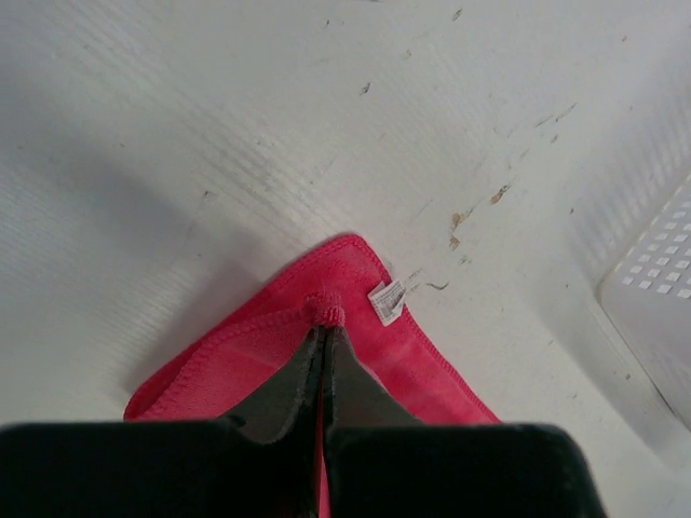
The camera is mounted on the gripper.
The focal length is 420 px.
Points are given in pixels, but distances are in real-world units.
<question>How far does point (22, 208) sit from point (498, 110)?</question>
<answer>0.232 metres</answer>
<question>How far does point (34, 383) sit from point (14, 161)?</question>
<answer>0.094 metres</answer>
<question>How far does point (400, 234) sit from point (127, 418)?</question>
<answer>0.164 metres</answer>
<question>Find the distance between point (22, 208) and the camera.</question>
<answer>0.160 metres</answer>
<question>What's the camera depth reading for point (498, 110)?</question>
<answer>0.236 metres</answer>
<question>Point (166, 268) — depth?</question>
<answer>0.188 metres</answer>
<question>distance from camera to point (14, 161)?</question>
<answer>0.154 metres</answer>
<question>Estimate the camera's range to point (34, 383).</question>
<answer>0.179 metres</answer>
